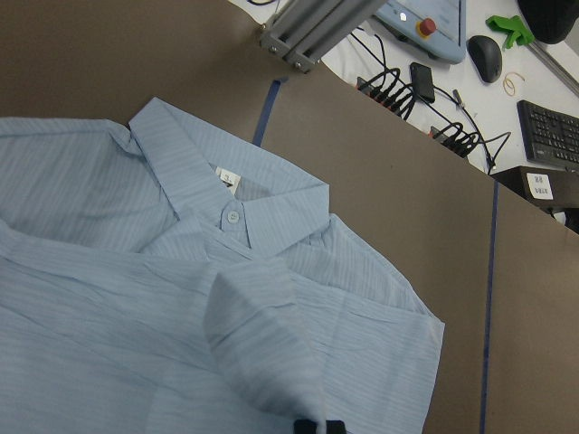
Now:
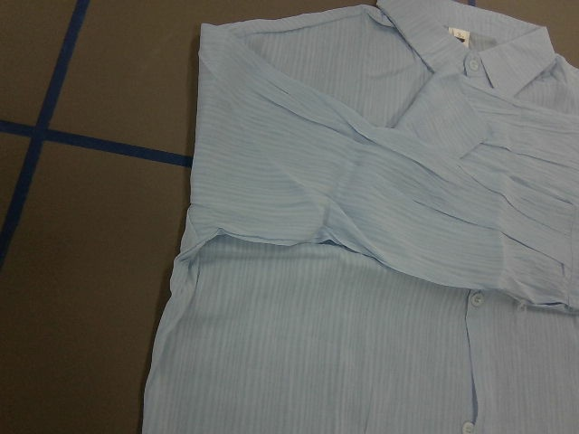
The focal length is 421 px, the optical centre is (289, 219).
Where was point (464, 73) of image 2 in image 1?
[218, 226]
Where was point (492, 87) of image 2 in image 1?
[249, 245]
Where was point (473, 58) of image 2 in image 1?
[234, 209]
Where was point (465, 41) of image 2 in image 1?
[232, 186]
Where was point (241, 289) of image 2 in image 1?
out of view
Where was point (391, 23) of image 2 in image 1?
[139, 152]
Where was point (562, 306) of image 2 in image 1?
out of view
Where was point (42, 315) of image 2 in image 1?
out of view
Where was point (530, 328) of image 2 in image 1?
out of view
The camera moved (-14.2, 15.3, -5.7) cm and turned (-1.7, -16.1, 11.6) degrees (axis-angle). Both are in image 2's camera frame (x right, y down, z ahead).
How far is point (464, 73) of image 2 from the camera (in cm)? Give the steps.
In image 1: (218, 226)
Lens distortion: small
Without the rotation = (218, 226) rotated by (1.7, 16.1, -11.6) degrees = (338, 216)
Shift in y = 216 − 73 = 143 px
Pixels from centre = 216 − 219 = -3 px
Depth = (focal length × move down − pixels from centre × move ahead) ÷ shift = (421 × 15.3 − (-3) × (-5.7)) ÷ 143 = (6441.3 − 17.1) ÷ 143 = 6424.2 ÷ 143 = 44.9 cm
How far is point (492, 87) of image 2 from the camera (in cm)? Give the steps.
In image 1: (249, 245)
Lens distortion: small
Without the rotation = (249, 245) rotated by (1.7, 16.1, -11.6) degrees = (372, 228)
Shift in y = 228 − 87 = 141 px
Pixels from centre = 228 − 219 = 9 px
Depth = (focal length × move down − pixels from centre × move ahead) ÷ shift = (421 × 15.3 − 9 × (-5.7)) ÷ 141 = (6441.3 − (-51.3)) ÷ 141 = 6492.6 ÷ 141 = 46.0 cm
